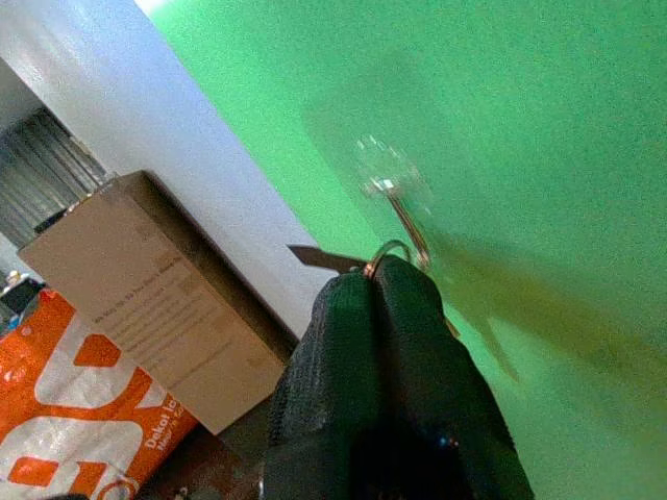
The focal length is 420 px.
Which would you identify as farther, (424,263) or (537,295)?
(424,263)

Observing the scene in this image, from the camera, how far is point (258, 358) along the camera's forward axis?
0.652 metres

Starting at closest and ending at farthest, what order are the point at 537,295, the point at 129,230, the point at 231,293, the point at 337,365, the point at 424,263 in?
the point at 337,365 < the point at 537,295 < the point at 424,263 < the point at 129,230 < the point at 231,293

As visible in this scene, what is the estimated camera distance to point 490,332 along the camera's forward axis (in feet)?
0.355

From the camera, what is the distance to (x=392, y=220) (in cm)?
11.0

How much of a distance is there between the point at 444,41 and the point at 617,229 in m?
0.038

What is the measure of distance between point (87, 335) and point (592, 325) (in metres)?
0.724

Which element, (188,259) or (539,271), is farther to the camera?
(188,259)

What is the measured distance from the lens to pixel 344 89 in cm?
8.7

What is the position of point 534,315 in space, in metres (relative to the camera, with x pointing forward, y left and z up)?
(0.089, -0.042, -0.015)

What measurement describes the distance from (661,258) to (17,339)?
2.500 ft

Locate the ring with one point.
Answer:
(391,252)

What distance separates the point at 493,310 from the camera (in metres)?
0.100

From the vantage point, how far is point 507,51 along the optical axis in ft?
0.187

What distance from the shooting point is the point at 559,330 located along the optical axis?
0.086 metres

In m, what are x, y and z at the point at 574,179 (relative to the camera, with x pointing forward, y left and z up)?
(0.062, -0.036, 0.010)

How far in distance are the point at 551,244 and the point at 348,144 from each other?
5.0cm

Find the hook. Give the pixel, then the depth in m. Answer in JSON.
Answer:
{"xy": [405, 220], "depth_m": 0.101}

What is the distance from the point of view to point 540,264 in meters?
0.078
